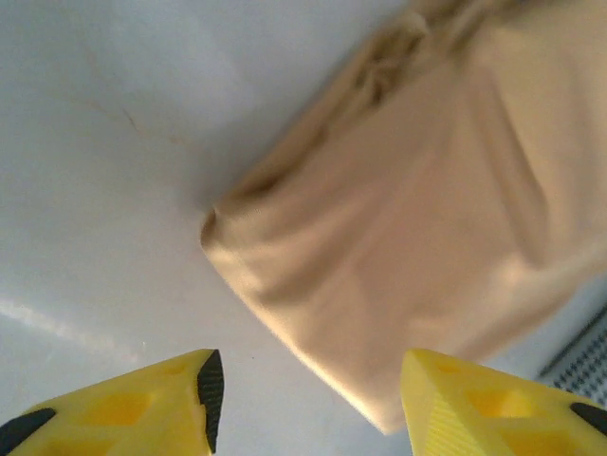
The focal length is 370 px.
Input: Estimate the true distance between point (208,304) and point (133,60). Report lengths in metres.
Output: 0.093
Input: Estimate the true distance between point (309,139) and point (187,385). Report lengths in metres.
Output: 0.096
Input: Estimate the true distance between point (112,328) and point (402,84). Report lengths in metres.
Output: 0.142
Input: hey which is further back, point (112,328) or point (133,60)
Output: point (112,328)
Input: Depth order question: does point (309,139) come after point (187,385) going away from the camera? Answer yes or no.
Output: yes
